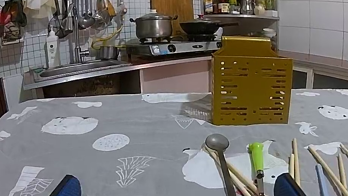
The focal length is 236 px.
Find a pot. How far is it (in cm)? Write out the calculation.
Position in the image: (155, 26)
Edges: (135, 26), (173, 22)
Apparent size = √((173 − 135)² + (26 − 22)²) = 38 px
True size ≈ 24.6 cm
Distance = focal length × true size / apparent size = 236 × 24.6 / 38 = 152.8 cm
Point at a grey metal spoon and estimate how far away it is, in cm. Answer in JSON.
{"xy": [224, 173], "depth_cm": 28.2}
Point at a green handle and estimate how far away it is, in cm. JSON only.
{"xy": [256, 157], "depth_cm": 30.7}
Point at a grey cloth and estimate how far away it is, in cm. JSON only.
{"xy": [137, 165], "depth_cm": 31.1}
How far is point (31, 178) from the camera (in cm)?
26.6
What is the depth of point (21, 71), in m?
1.334
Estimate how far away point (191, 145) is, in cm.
36.9
